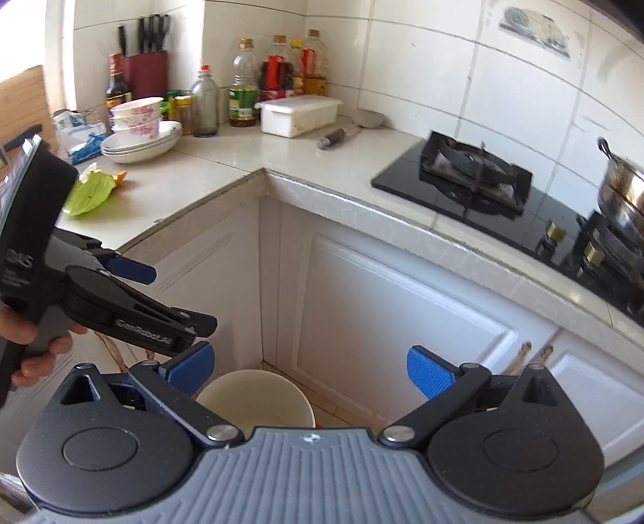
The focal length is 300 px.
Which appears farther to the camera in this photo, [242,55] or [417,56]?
[417,56]

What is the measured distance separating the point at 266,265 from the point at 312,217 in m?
0.219

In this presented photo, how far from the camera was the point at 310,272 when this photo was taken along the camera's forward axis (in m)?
0.658

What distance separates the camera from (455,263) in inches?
16.03

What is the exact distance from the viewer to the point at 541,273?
0.358m

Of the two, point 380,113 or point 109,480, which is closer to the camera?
point 109,480

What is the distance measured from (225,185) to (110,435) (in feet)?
1.424

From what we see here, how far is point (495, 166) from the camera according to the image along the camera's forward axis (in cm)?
54.8

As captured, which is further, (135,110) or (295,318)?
(295,318)

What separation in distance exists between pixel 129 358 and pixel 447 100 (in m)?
1.004

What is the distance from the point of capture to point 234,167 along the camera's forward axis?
19.23 inches

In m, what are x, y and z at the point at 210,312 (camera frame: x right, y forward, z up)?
(-0.223, 0.635, -0.079)

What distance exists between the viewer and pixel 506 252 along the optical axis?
383 millimetres

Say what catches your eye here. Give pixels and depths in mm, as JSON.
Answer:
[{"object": "white lidded box", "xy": [298, 113], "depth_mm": 592}, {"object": "crumpled green wrapper", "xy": [89, 194], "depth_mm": 323}, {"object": "knife block", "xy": [145, 73], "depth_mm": 553}]

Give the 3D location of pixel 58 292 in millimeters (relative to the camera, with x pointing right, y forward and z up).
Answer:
(-136, 119, -8)

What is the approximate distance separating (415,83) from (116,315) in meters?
0.925

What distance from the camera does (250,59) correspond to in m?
0.585

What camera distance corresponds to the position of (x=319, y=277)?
0.650 metres
